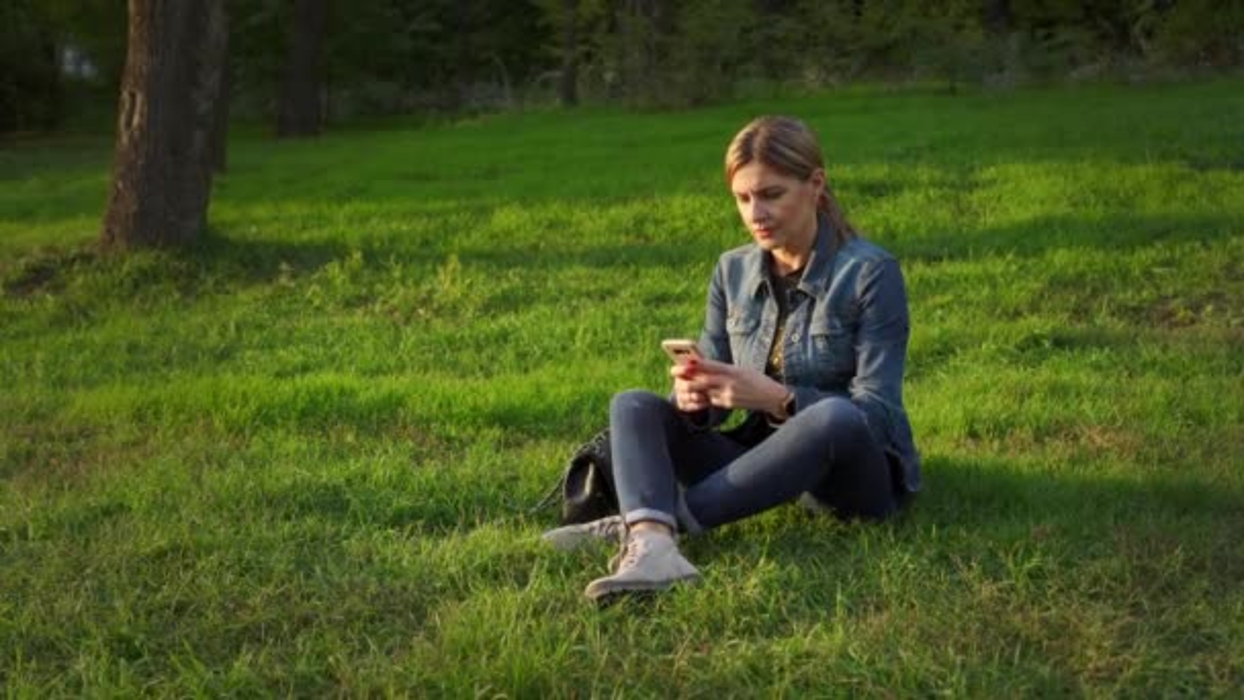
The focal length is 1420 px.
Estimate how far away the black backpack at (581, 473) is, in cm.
483.6
